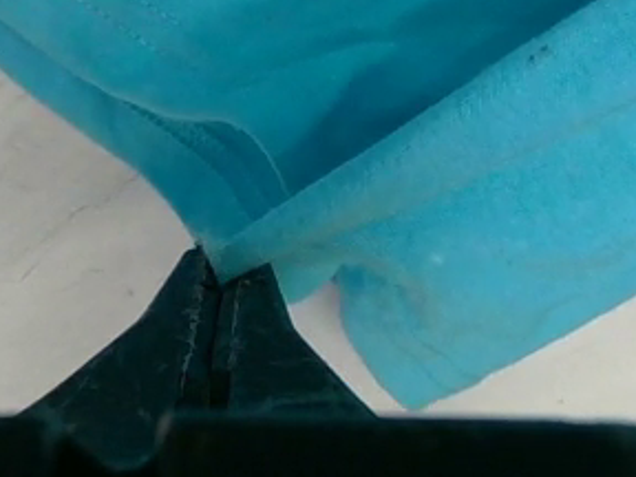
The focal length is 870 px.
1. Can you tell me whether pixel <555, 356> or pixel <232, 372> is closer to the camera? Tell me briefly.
Closer: pixel <232, 372>
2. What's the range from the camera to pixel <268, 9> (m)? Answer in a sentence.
Pixel <268, 9> sits about 0.155 m away.
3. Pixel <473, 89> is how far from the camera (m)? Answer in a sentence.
Its depth is about 0.153 m.
